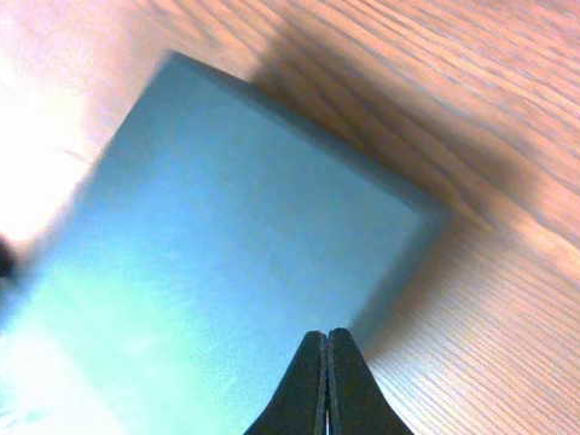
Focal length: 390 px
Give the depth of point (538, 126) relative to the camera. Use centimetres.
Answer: ~22.4 centimetres.
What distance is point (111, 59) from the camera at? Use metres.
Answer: ~0.422 metres.
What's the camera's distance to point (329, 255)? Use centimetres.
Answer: ~20.6 centimetres.
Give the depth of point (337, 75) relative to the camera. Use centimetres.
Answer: ~29.0 centimetres.
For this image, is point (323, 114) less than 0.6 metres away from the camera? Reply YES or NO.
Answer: YES.
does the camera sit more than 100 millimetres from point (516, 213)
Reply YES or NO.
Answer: YES.
